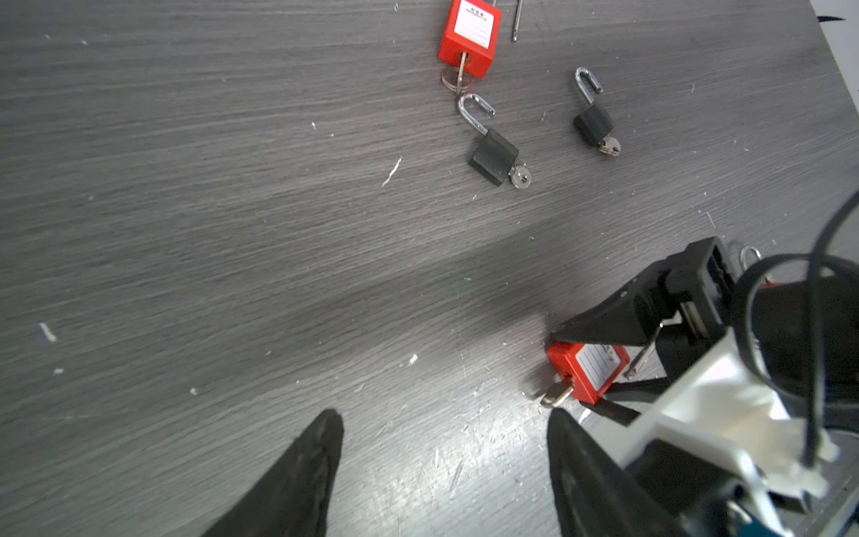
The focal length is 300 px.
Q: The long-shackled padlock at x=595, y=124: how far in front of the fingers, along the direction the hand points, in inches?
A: The long-shackled padlock at x=595, y=124: 8.3 inches.
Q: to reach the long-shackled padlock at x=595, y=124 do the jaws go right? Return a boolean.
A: true
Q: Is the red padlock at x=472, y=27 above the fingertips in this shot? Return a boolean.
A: True.
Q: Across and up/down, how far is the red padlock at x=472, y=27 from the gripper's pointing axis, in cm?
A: The alignment correction needed for the red padlock at x=472, y=27 in the end effector's frame is 2.6 centimetres right and 12.9 centimetres up.
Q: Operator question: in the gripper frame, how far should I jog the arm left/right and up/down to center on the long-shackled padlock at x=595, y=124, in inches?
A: Move the gripper 5.3 inches right and 2.6 inches up.
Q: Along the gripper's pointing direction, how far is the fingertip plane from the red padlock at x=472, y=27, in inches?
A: About 8.0 inches.
